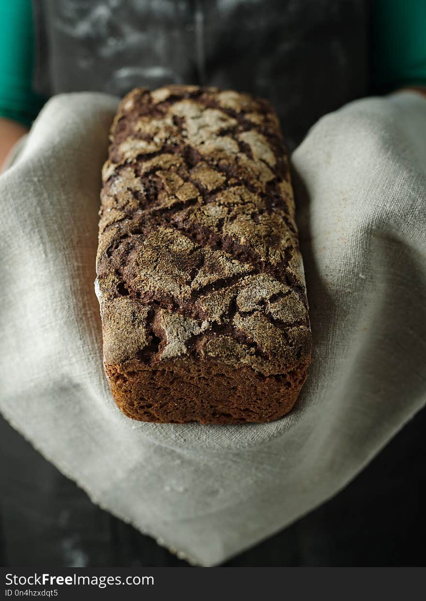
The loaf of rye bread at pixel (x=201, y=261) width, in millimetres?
Around 112 millimetres, I'd say.
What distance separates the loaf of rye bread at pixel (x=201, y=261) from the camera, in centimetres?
45.2 centimetres or so.
